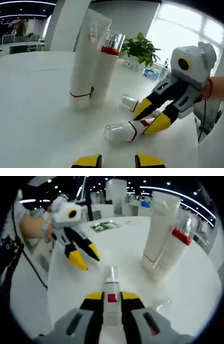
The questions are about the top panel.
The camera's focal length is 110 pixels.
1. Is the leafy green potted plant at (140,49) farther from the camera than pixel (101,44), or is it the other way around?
The leafy green potted plant at (140,49)
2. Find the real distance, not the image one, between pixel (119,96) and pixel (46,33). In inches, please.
117.0 inches
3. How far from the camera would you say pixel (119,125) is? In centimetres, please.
15.2 centimetres
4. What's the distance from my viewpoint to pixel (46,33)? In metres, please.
2.252 metres
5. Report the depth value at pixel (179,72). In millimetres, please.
178 millimetres
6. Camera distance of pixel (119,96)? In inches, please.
12.5 inches
